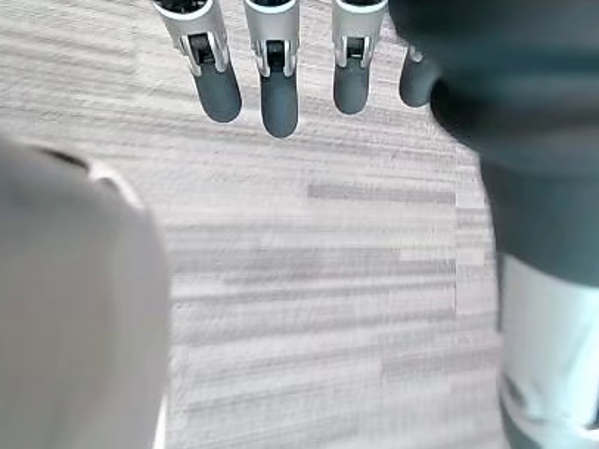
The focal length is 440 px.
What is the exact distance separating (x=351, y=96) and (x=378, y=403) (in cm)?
66.3

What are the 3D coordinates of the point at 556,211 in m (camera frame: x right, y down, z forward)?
(0.040, -0.002, 0.070)

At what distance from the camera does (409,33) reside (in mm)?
62

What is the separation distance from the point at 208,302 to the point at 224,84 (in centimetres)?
47.1

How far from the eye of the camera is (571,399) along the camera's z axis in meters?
0.09

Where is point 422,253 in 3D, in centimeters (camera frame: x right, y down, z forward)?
(21.4, 4.8, 77.7)

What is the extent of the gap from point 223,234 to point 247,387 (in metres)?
0.21

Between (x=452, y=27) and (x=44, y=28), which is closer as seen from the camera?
(x=452, y=27)

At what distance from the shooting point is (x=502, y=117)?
0.06 meters

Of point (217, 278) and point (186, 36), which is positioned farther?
point (217, 278)

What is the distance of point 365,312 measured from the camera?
72.1cm

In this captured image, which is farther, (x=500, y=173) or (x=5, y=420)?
(x=5, y=420)

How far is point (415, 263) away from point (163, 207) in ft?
1.43

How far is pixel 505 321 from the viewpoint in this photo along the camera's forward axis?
9.2cm

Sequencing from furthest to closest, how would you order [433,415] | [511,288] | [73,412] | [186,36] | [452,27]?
[433,415] → [73,412] → [186,36] → [511,288] → [452,27]

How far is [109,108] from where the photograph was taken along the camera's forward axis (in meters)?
0.52

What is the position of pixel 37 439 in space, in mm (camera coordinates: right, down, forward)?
(-80, 65, 140)

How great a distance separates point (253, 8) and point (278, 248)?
52.6 centimetres

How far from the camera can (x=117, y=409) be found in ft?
0.60

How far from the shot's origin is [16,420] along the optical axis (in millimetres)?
134

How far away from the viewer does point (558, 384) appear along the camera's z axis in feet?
0.29

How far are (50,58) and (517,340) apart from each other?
549 millimetres

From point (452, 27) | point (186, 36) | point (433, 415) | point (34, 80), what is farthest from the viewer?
point (433, 415)
